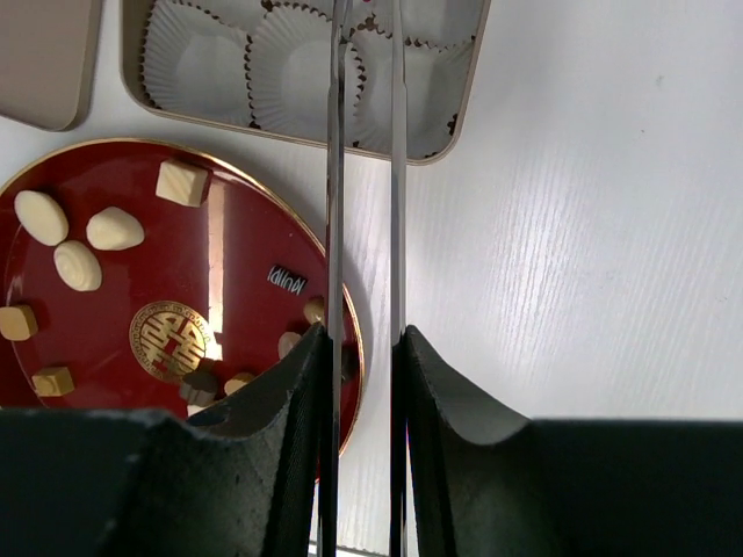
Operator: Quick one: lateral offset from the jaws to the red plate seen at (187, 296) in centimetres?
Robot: 13.4 to the left
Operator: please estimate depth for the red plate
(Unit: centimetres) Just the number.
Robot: 33.1
